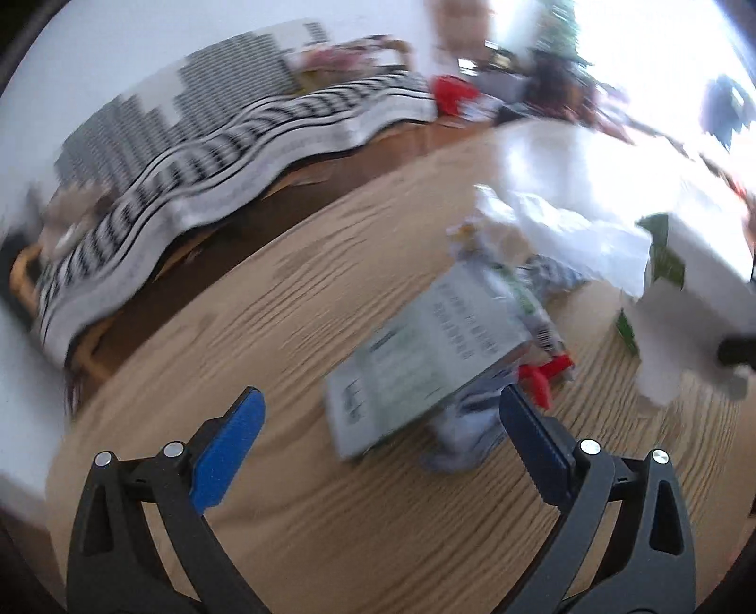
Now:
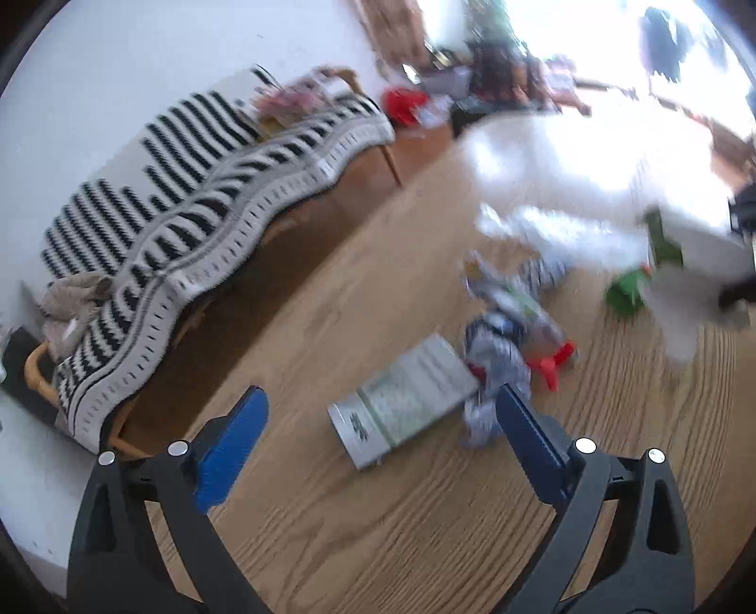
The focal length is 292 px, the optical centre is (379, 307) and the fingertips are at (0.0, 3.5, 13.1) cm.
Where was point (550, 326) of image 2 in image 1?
[549, 329]
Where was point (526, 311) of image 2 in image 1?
[523, 303]
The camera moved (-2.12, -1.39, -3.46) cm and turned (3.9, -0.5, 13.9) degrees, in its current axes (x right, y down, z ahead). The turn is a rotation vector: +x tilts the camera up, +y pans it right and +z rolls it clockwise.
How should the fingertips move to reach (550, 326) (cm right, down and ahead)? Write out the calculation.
Match in image 1: (549, 329)
Lens distortion: too large to triangulate
Estimated depth ~ 17.2 cm
Right of the camera ~ 11.5 cm
Down from the camera ~ 1.2 cm
Offset = (right, down, depth) - fingertips = (11.5, 1.2, 17.2) - (0.0, 3.5, 13.1) = (11.5, -2.3, 4.1) cm
Between the fingers? no
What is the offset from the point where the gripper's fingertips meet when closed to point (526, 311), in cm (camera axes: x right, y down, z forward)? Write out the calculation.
Match in image 1: (523, 303)
Lens distortion: too large to triangulate
Estimated depth ~ 17.7 cm
Right of the camera ~ 9.7 cm
Down from the camera ~ 0.3 cm
Offset = (right, down, depth) - fingertips = (9.7, 0.3, 17.7) - (0.0, 3.5, 13.1) = (9.7, -3.2, 4.6) cm
Between the fingers? no
